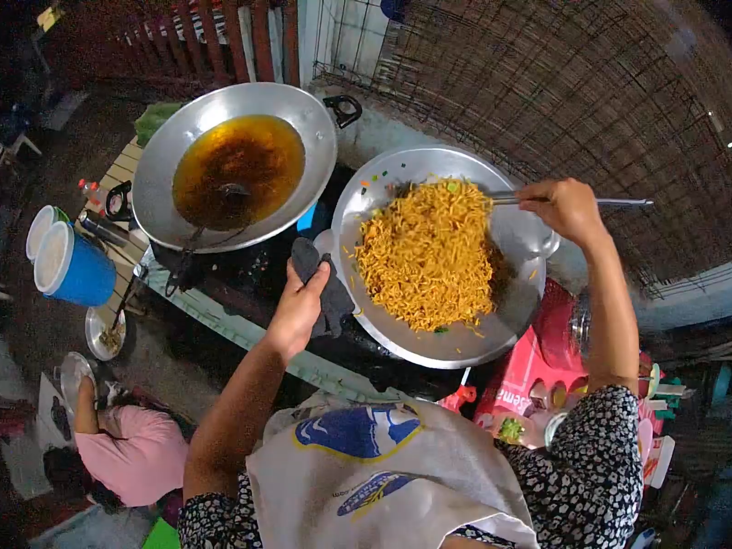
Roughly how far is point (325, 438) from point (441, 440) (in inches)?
4.24

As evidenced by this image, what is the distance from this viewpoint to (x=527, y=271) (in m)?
0.460

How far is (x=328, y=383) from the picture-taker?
1.792 feet

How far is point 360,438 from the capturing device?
232 millimetres

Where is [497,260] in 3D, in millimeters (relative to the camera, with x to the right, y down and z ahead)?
(244, -28, 484)

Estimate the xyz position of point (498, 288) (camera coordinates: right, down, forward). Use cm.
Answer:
(24.1, 2.5, 47.5)

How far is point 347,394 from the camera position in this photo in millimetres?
551

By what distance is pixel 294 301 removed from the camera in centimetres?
30.3

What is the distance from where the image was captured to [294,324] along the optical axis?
30.0 cm

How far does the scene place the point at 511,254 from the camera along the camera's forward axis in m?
0.481

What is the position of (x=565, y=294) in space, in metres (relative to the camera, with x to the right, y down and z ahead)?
(0.612, 0.057, 0.706)

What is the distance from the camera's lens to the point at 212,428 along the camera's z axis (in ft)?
0.859

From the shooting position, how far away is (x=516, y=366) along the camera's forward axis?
59.9cm
